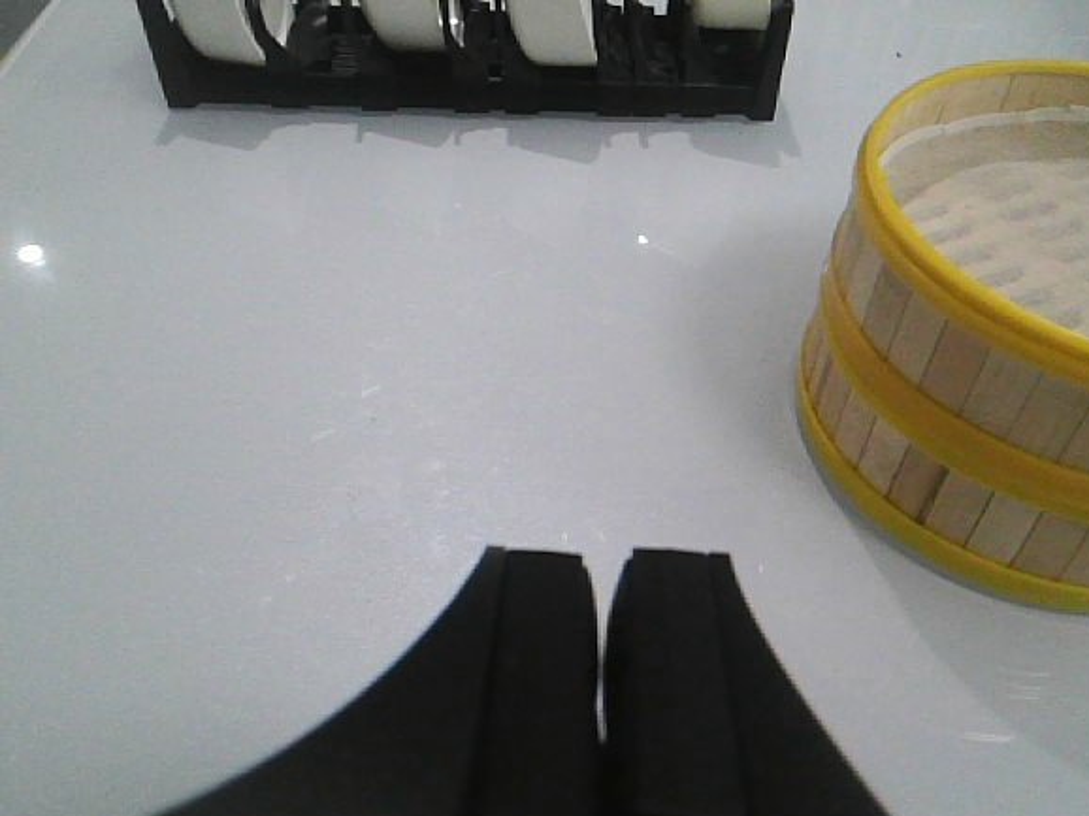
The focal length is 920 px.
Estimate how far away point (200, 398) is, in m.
0.43
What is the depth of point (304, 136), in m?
0.59
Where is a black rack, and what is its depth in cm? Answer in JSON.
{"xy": [664, 65], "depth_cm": 63.2}
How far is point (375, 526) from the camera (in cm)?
38.3
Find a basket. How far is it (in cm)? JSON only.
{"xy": [1003, 362], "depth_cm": 31.3}
